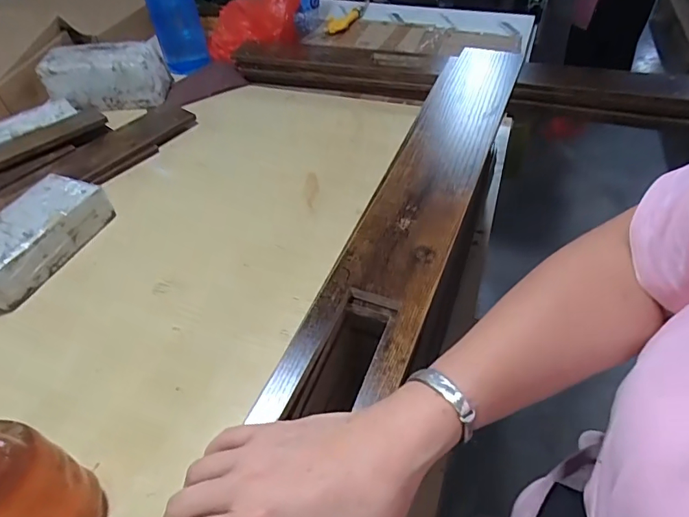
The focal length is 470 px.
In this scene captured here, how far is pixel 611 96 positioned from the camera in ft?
2.556

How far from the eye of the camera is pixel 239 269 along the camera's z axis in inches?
25.38

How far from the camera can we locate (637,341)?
11.78 inches

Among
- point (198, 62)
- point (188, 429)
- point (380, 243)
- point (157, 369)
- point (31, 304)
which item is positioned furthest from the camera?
point (198, 62)

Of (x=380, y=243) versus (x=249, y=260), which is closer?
(x=380, y=243)

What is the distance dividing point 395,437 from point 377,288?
5.50 inches

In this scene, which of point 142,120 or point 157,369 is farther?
point 142,120

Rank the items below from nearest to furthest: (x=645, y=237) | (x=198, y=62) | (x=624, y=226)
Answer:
(x=645, y=237), (x=624, y=226), (x=198, y=62)

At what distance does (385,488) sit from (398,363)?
0.328 ft

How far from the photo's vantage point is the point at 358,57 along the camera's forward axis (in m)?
0.948

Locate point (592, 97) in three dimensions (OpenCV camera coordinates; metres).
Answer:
(0.433, -0.281, 0.799)

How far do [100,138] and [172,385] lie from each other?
0.544m

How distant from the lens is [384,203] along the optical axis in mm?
448

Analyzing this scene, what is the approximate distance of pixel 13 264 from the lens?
1.997 feet

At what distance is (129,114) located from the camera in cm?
97.9

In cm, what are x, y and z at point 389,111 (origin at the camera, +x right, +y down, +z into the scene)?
(8.8, -28.9, 90.6)

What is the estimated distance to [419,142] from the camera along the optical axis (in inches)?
20.30

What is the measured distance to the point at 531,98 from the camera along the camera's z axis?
2.717 feet

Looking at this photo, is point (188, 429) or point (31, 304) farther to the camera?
point (31, 304)

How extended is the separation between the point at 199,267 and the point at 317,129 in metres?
0.359

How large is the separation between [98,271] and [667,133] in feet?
3.180

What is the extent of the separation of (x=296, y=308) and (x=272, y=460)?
0.340m

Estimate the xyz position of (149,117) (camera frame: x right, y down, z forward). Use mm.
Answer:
(-375, -272, 899)
